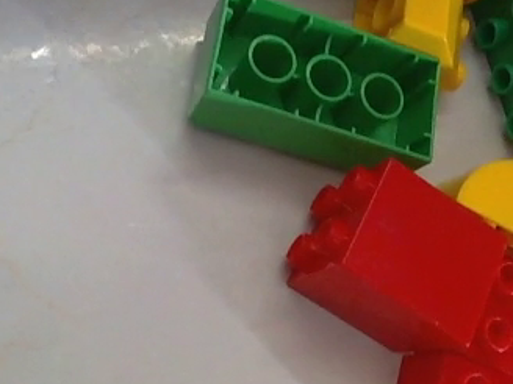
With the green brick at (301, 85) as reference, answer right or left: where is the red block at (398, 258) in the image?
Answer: Right
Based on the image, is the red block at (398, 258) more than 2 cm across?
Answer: Yes
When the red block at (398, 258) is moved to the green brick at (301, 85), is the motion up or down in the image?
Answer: Up
